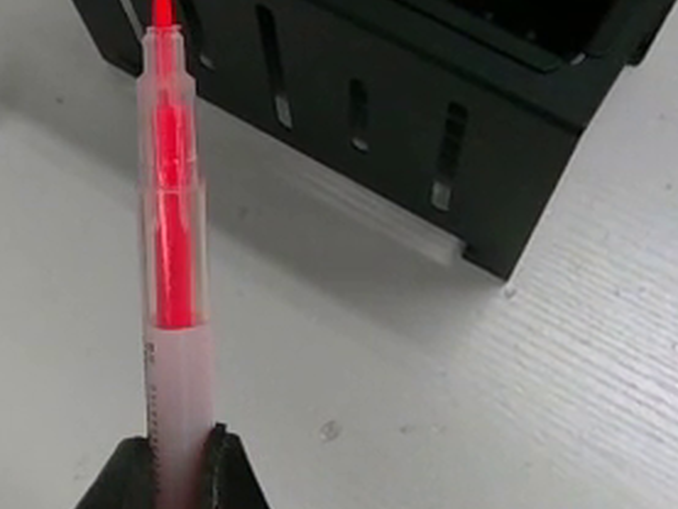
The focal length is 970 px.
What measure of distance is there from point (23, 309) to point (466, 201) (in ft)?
0.575

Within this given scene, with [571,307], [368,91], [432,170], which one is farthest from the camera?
[571,307]

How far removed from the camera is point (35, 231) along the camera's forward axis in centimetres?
37.9

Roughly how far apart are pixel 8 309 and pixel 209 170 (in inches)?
3.81

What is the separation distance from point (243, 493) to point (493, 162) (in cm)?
18.7

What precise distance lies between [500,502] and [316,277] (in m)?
0.105

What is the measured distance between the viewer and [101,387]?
35.9 centimetres

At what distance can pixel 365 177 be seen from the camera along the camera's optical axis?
0.349 metres

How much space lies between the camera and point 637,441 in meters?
0.349

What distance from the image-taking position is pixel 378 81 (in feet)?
0.918

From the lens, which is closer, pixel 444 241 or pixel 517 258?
pixel 517 258

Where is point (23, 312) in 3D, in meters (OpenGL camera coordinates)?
(-0.124, -0.022, -0.369)

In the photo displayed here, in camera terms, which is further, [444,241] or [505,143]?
[444,241]

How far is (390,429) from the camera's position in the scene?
1.154ft

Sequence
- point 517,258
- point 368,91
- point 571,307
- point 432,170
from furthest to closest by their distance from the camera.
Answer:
point 571,307 → point 517,258 → point 432,170 → point 368,91

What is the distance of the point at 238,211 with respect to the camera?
0.379 metres

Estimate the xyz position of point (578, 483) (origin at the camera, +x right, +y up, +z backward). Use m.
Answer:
(0.083, -0.080, -0.345)

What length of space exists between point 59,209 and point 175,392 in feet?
0.874

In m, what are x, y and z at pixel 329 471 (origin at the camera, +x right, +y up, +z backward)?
(-0.004, -0.078, -0.348)

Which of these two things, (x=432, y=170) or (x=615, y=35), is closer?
(x=615, y=35)

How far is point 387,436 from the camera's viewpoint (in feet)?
1.152

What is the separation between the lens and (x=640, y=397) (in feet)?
1.159

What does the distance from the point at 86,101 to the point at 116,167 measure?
0.108ft
